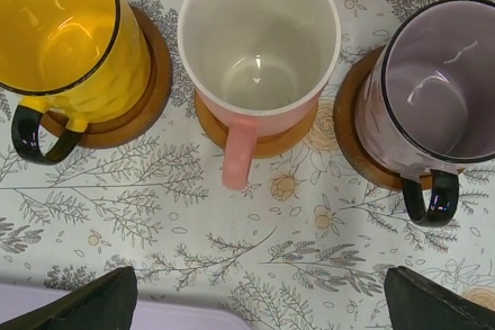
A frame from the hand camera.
> does the gripper need to shift left to line up with the yellow cup at pixel <47, 25>
yes
> does the gripper need to shift left to line up with the tan coaster at pixel <117, 132>
yes
> How far must you still advance to be level with the pink cup at pixel <260, 28>? In cm, please. No need to be exact. Just the number.
19
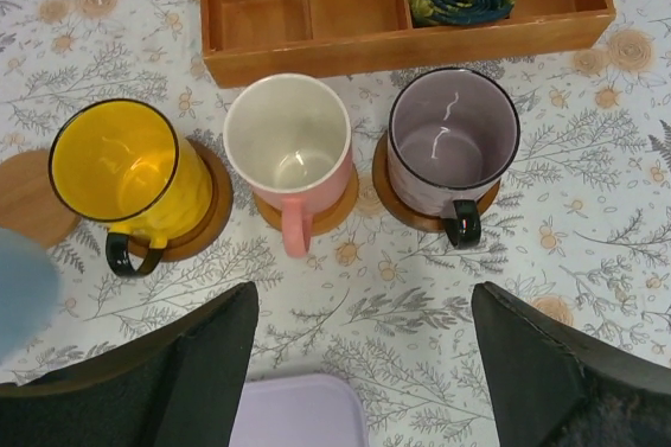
> does the gripper need to shift left to line up with the tan coaster at pixel <21, 204>
yes
> does the gripper need to shift left to line up with the pink cup at pixel <287, 135>
yes
> How far must you still advance to be level with the yellow cup at pixel <123, 171>? In cm, please. No need to be exact. Just the number.
20
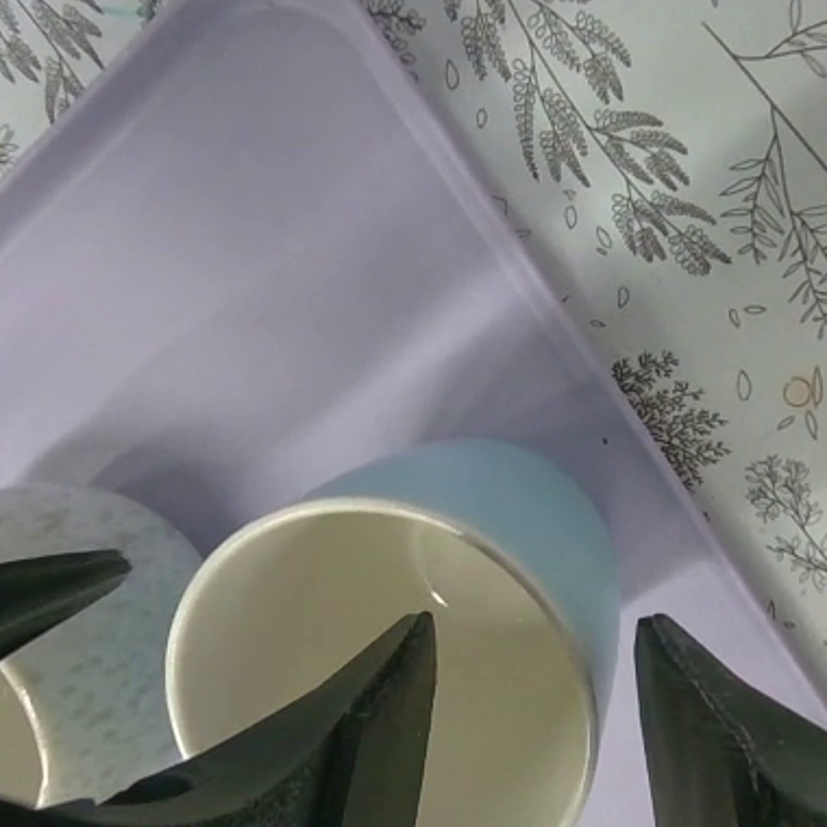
> does the gripper need to shift left to line up with the light blue cup at pixel <257, 599>
yes
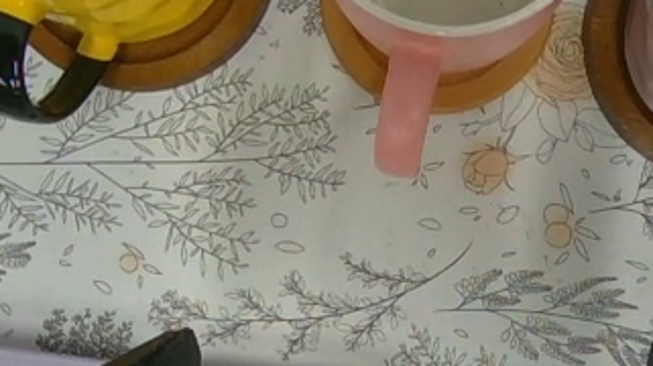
> does the gripper need to shift left to line up with the tan coaster at pixel <621, 106>
no
